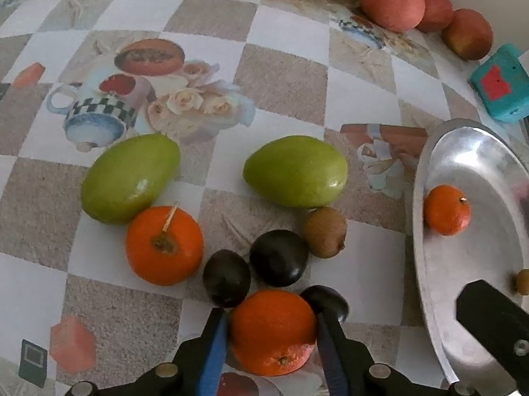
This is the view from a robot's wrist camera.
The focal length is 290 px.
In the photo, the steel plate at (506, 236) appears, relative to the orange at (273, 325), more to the right.
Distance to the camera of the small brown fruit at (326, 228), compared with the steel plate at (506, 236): closer.
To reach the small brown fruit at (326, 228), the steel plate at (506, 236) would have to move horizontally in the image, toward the left.
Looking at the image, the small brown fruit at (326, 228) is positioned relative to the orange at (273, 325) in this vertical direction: up.
